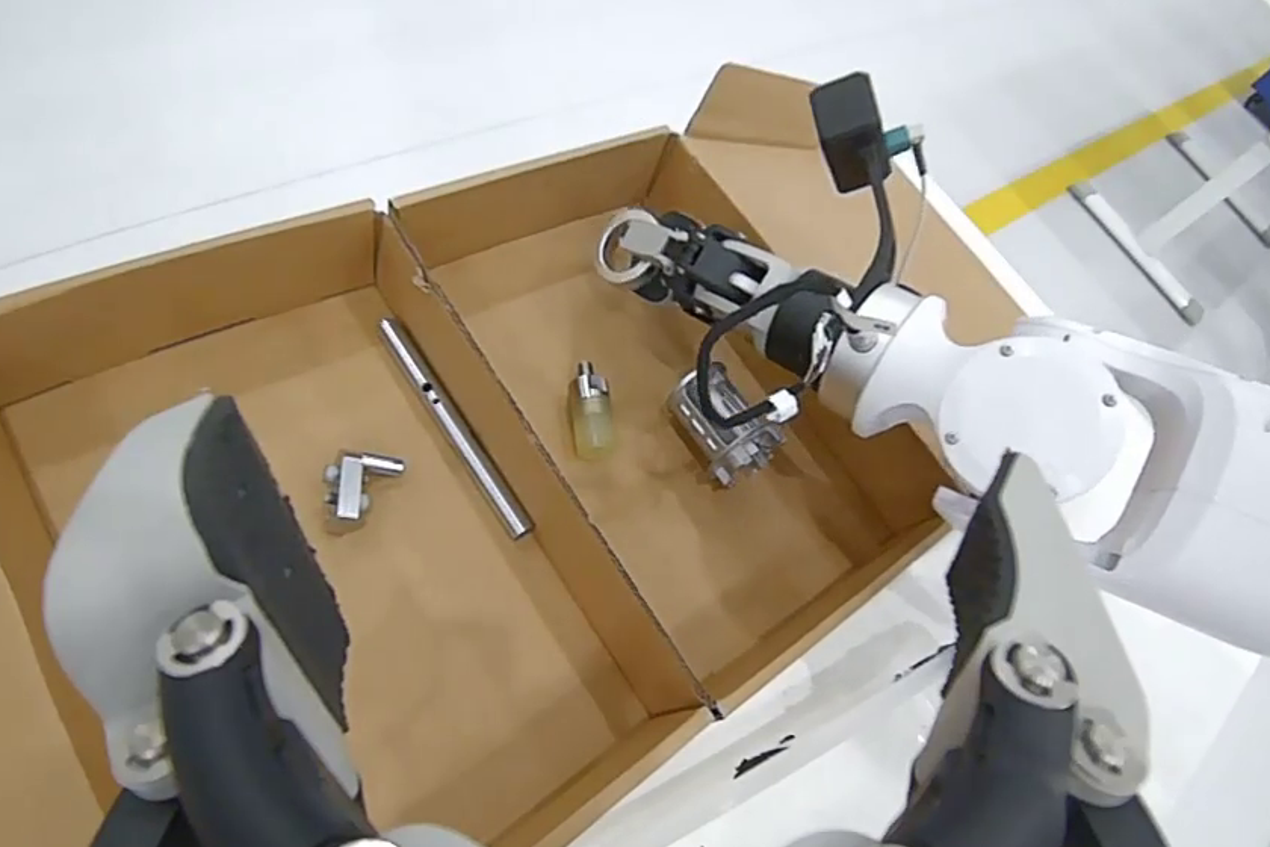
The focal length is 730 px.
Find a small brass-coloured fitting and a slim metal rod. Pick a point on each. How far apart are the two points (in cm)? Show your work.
Small brass-coloured fitting: at (591, 412), depth ≈ 42.8 cm
Slim metal rod: at (455, 428), depth ≈ 40.6 cm
Gap across the image ≈ 7.6 cm
Depth gap = 42.8 - 40.6 = 2.2 cm
Total distance = √(gap across the image² + depth gap²) = √(7.6² + 2.2²) = 7.9 cm
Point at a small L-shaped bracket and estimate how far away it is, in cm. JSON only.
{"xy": [359, 484], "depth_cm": 36.3}
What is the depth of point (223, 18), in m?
1.36
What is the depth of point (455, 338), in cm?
38.3
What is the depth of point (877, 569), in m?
0.40
